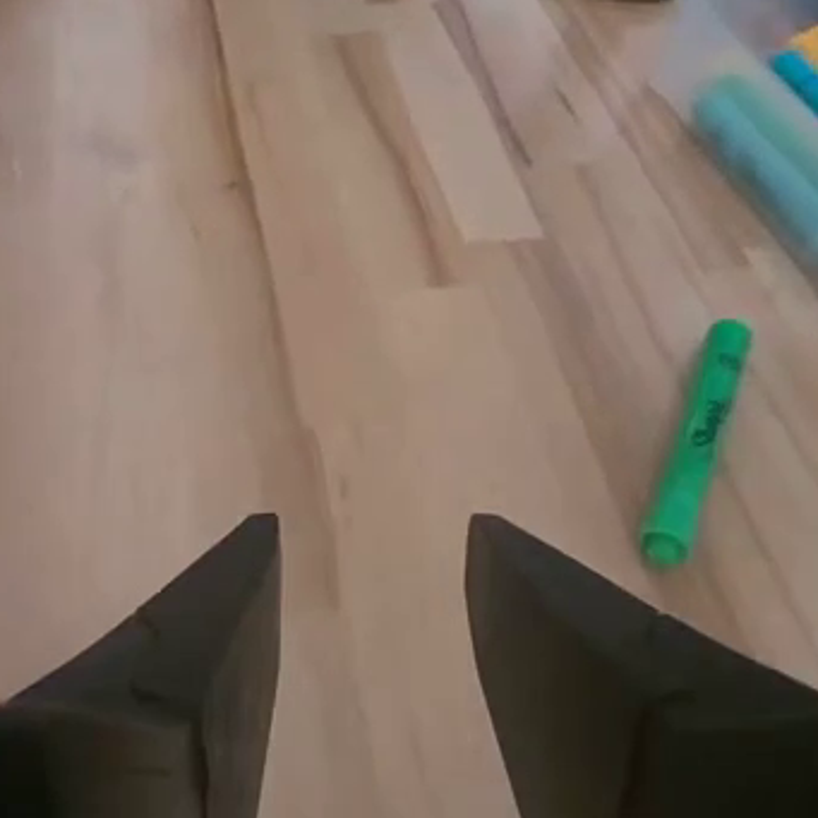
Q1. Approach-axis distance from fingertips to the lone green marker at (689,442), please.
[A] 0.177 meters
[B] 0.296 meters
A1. A

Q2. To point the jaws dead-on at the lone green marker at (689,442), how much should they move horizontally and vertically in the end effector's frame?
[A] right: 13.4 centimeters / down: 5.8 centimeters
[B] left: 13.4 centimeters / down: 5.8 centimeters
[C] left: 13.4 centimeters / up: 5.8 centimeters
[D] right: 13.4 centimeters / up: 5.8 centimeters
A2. A

